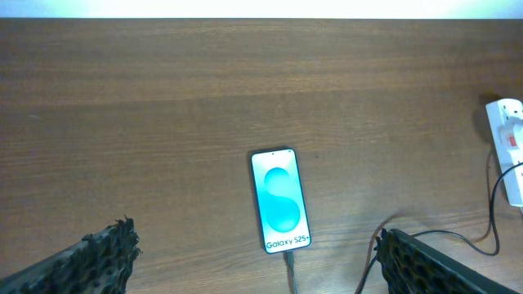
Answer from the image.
- Actual length of the phone, please. Use inches.
- about 6.3 inches
- How wide does the phone measure? Use inches.
- about 2.9 inches
- How far is the phone from where the picture was taken? Use inches.
- about 16.4 inches
- What's the distance from my viewpoint to the white adapter? Use inches.
- about 20.2 inches
